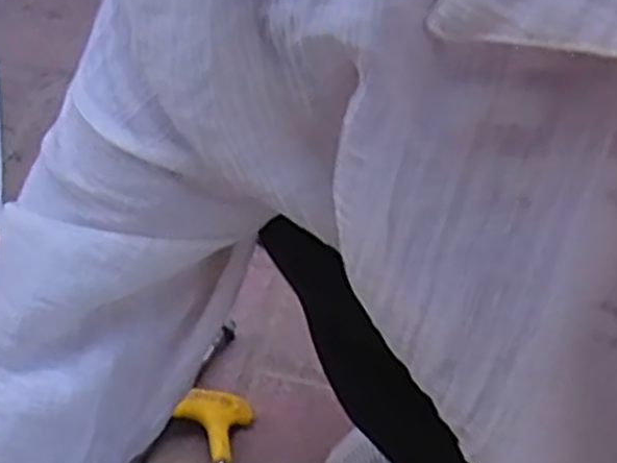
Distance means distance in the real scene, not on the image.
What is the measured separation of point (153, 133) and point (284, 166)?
2.16 inches

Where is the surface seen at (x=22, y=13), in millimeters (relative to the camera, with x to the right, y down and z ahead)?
(-341, -261, 977)

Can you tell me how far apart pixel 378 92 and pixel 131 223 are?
12.8 cm

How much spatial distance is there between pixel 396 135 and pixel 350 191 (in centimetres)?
2.0

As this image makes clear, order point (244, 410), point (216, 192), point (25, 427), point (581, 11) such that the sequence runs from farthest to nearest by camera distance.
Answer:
point (244, 410) → point (25, 427) → point (216, 192) → point (581, 11)

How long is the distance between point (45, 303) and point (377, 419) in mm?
306

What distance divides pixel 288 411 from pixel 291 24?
0.479 metres

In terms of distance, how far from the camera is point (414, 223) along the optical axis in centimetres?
23.4

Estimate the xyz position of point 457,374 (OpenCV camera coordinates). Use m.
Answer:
(0.047, 0.046, 0.268)

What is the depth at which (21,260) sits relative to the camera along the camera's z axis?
33.1 centimetres

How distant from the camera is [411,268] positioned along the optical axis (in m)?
0.244

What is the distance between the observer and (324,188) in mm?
244

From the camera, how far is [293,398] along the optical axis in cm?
66.5

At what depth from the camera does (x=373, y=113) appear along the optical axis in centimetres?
21.3

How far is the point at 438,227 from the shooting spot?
0.235 metres

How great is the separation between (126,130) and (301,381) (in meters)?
0.429

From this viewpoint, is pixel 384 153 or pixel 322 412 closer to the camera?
pixel 384 153

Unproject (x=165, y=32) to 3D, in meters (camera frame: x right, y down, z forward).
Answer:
(-0.042, -0.058, 0.244)

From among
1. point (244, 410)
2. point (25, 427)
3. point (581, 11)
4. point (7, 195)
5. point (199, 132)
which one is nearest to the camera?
point (581, 11)

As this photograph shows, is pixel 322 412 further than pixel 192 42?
Yes

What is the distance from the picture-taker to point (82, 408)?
33.4 centimetres

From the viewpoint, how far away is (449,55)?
21.3 cm

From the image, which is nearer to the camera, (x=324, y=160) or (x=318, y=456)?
(x=324, y=160)
